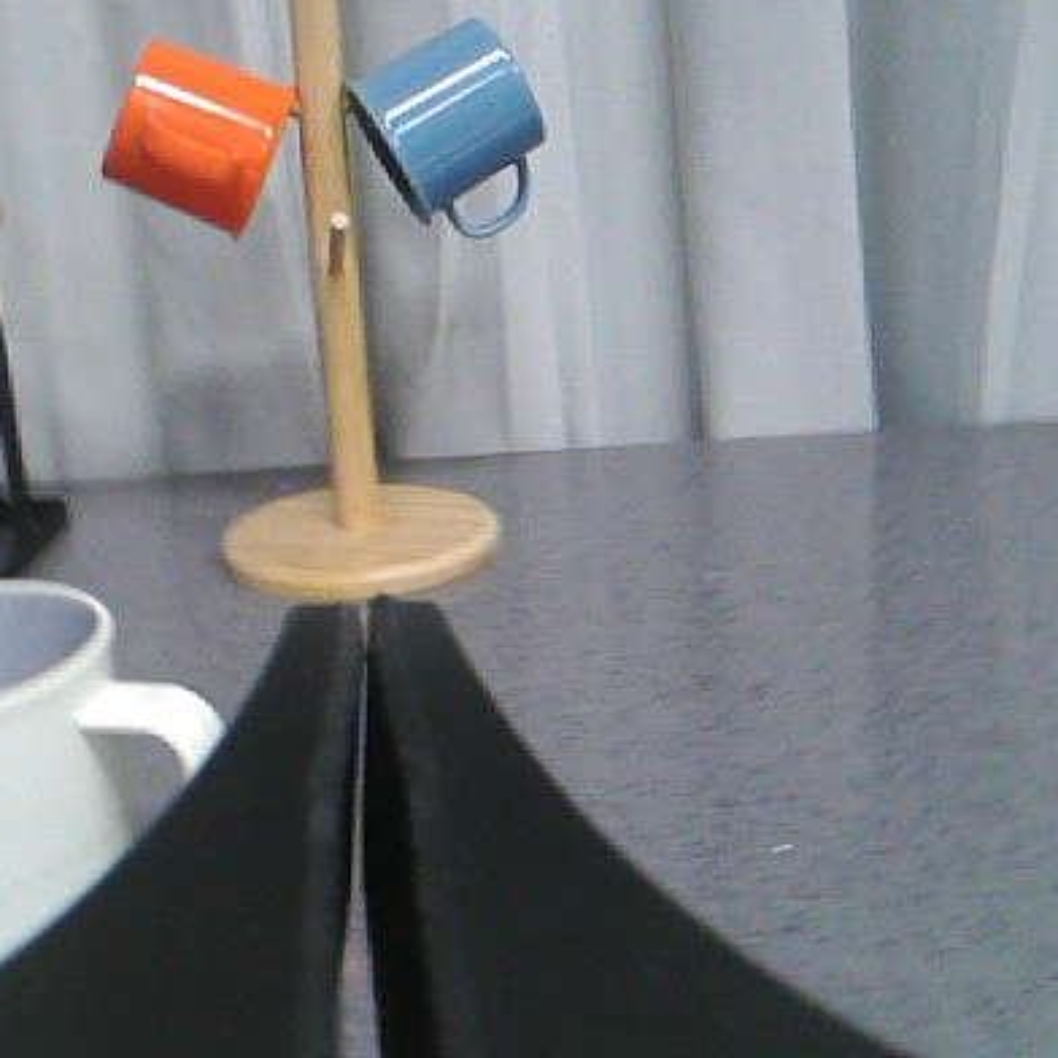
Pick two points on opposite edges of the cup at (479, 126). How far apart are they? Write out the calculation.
Real span ≈ 7.2 cm
Endpoints: (390, 175), (532, 98)
Span in the image = sqrt((532 - 390)^2 + (175 - 98)^2) = 162 px
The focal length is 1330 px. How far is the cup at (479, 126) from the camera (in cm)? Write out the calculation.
Depth = focal length * real span / span in the image = 1330 * 7.2 / 162 = 59.1 cm
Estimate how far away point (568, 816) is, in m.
0.080
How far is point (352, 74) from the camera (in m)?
0.776
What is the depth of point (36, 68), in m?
0.786
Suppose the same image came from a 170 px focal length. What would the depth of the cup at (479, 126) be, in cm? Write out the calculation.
Depth = focal length * real span / span in the image = 170 * 7.2 / 162 = 7.6 cm
